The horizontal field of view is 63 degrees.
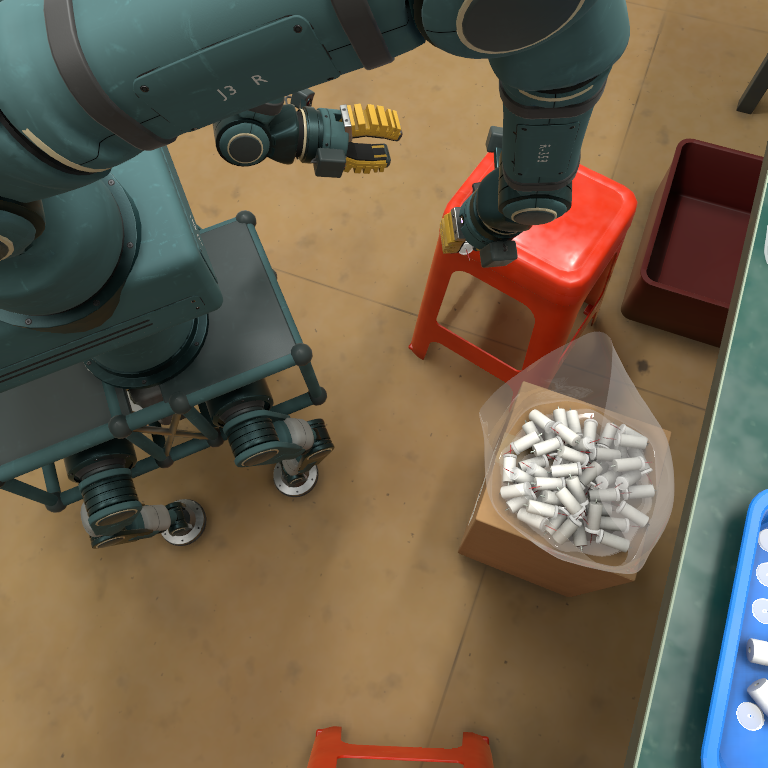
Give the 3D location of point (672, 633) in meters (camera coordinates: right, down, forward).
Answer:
(0.244, 0.211, 0.531)

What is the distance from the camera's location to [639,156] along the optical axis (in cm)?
164.7

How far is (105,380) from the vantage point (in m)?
0.91

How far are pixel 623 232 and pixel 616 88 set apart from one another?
922 millimetres

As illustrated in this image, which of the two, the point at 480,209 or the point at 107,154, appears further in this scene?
the point at 480,209

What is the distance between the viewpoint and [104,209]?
515 mm

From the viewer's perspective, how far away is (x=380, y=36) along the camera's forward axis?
306 mm

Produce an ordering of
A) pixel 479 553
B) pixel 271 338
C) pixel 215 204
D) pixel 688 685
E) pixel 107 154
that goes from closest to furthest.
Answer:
pixel 107 154, pixel 688 685, pixel 271 338, pixel 479 553, pixel 215 204

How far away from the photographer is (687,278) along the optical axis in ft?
4.92

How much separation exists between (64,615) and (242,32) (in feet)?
4.29

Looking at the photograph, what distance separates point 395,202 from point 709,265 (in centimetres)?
78.6

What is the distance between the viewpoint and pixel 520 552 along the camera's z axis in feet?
3.33

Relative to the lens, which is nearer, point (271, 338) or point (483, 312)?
point (271, 338)

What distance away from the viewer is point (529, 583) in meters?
1.26

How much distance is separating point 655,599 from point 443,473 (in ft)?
1.59

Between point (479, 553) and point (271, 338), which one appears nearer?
point (271, 338)

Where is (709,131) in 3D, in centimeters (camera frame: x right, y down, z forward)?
(86.6, -67.2, 166.8)

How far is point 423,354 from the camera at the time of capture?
4.697ft

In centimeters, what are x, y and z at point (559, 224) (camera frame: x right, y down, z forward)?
(28.9, -26.3, 103.3)

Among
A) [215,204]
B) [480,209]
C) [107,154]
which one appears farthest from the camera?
[215,204]

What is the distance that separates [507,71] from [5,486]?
2.890ft

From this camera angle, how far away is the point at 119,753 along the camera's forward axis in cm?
117.9

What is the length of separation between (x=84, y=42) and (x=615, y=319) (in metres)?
1.36
